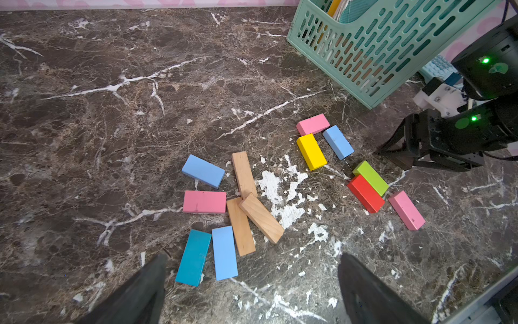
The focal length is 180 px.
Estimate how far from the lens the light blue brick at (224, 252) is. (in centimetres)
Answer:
Approximately 24.7 centimetres
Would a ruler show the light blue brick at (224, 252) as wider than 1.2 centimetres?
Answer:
Yes
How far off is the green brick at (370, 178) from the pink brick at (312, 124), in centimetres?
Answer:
Approximately 14.1 centimetres
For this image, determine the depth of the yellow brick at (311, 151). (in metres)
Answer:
Approximately 0.327 metres
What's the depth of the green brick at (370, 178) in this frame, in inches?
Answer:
Approximately 13.0 inches
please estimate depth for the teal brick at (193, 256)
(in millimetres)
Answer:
Approximately 241 millimetres
